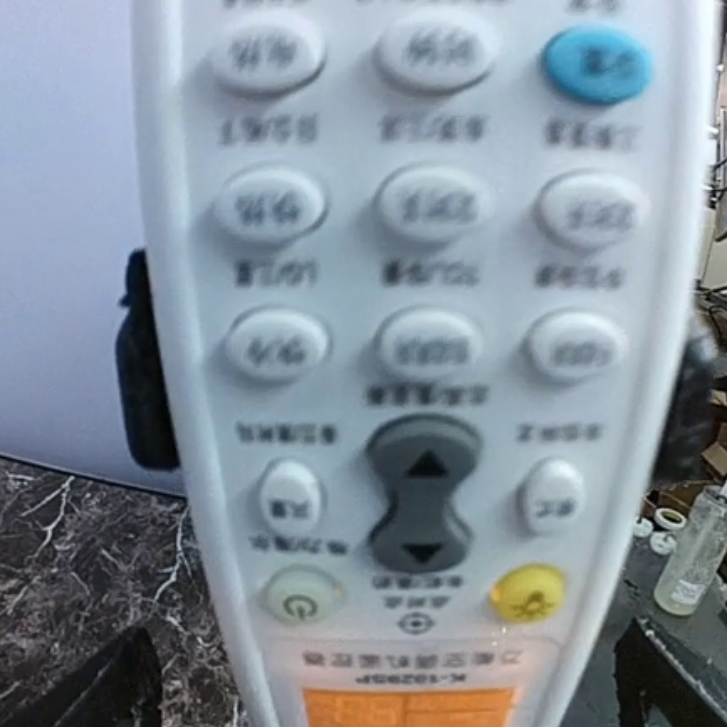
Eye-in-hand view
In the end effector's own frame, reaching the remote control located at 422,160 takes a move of 1 millimeter to the right, 83 millimeters up and 16 millimeters back.
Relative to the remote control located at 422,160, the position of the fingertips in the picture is lower.
